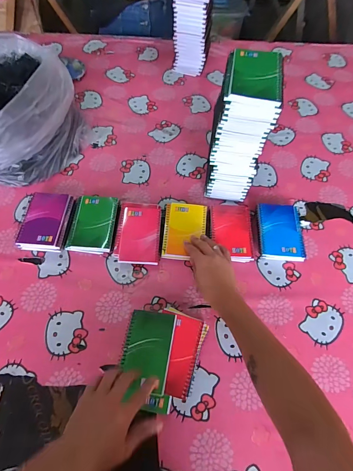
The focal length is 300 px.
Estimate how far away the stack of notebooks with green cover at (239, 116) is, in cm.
60.9
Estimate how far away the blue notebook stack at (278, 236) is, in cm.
65.3
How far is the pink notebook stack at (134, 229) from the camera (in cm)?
65.3
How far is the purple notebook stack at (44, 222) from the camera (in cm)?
64.1
